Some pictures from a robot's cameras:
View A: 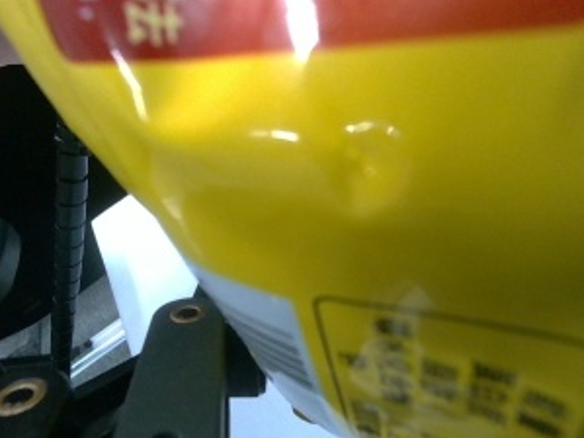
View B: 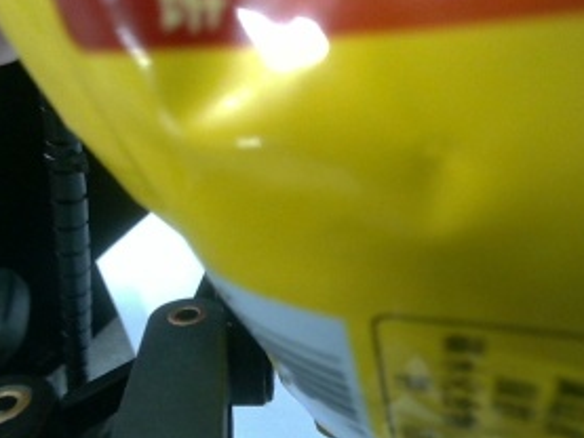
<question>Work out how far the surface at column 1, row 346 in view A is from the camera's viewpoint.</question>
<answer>52.9 in</answer>
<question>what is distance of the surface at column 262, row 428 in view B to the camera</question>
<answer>9.2 in</answer>
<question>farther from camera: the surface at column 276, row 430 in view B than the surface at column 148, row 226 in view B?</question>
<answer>no</answer>
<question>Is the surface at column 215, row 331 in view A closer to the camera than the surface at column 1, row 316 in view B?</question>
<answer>yes</answer>
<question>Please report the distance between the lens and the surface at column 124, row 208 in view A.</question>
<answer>15.5 in</answer>
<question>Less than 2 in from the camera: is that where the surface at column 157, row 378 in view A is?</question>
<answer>no</answer>
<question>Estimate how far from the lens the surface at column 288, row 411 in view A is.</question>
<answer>8.1 in</answer>
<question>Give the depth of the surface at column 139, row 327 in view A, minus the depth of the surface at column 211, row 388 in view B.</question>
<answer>8.4 in</answer>
